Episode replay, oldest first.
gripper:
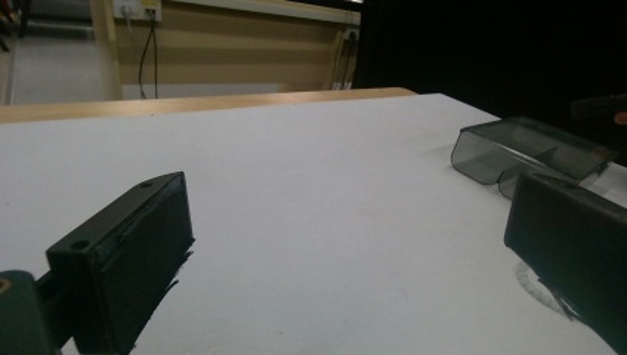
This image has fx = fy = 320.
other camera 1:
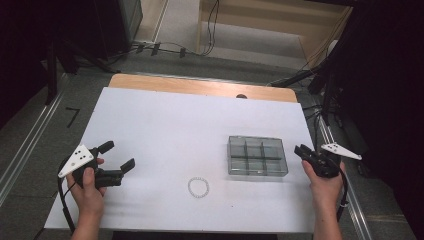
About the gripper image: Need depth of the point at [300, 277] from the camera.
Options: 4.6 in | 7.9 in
7.9 in
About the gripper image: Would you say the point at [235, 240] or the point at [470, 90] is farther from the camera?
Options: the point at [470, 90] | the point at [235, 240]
the point at [470, 90]
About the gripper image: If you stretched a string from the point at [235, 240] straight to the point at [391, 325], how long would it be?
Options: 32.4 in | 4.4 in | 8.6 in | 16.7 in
4.4 in
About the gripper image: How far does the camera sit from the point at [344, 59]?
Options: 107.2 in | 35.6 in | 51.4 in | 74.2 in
74.2 in
